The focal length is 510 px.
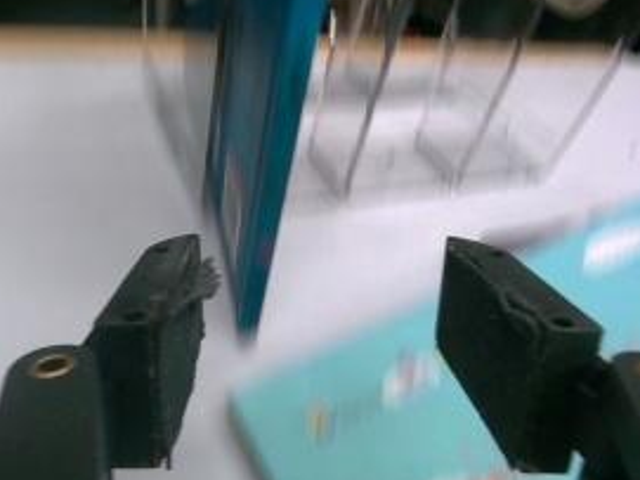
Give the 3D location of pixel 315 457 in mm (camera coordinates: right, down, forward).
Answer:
(-2, 67, 157)

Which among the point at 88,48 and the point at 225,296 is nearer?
the point at 225,296

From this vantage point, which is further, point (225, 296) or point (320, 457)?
point (225, 296)

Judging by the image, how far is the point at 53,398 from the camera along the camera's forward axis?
0.057 meters

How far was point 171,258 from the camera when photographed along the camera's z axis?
0.286ft

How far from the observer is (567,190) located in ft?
1.086

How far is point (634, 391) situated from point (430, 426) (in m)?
0.113

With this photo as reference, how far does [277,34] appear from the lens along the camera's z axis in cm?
13.0

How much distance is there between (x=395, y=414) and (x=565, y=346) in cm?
10.6

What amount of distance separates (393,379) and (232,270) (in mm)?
74

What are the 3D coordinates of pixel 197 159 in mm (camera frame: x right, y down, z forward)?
(-59, -39, 243)

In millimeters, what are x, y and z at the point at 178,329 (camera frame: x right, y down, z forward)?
(-22, 14, 77)

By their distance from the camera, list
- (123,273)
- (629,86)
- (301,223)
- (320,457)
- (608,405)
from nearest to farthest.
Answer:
(608,405) → (320,457) → (123,273) → (301,223) → (629,86)

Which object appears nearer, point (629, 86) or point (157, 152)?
point (157, 152)

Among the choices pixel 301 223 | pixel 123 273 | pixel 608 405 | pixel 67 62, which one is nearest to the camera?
pixel 608 405

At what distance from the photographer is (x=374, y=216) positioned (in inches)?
10.58

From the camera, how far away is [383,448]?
6.37 inches

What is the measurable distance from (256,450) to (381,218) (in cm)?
14.5

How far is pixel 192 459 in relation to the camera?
0.524 feet

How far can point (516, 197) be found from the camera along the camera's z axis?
31.2 centimetres

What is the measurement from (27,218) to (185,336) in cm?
17.2

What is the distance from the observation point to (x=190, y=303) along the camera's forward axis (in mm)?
82

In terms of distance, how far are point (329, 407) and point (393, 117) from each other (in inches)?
9.04
